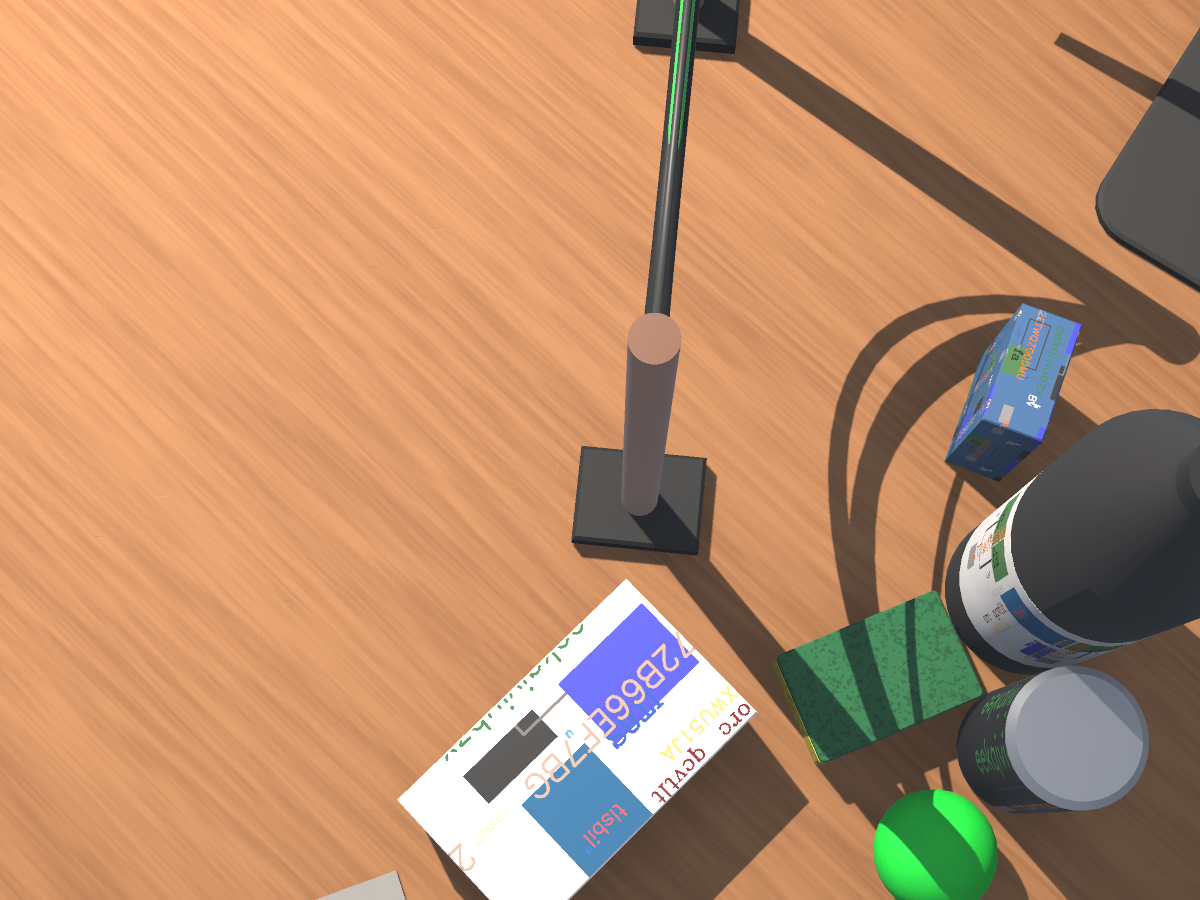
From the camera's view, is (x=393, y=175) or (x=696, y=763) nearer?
(x=696, y=763)

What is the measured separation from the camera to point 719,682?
853 millimetres

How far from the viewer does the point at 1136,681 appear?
0.92 metres

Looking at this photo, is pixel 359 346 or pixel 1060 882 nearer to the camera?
pixel 1060 882

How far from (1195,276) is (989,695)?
0.27 meters

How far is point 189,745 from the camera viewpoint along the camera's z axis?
0.91 metres

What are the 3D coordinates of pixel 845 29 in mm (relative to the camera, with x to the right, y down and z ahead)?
(142, -244, 998)

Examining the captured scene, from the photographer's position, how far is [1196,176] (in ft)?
3.17

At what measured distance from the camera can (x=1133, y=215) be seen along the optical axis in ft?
3.15

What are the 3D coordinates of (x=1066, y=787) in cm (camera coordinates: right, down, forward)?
(21.2, 15.4, 78.3)

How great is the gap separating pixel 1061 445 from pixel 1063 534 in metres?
0.26

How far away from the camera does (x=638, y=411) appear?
69.8 centimetres

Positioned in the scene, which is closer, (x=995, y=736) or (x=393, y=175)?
(x=995, y=736)

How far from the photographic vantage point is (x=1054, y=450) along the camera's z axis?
37.10 inches

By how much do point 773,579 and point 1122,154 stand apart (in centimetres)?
31.3

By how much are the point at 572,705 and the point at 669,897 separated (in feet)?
0.41

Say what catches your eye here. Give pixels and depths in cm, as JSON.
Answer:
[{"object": "box", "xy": [578, 754], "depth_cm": 84.6}, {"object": "ball", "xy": [935, 848], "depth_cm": 83.7}]

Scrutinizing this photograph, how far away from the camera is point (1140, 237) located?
0.96 meters
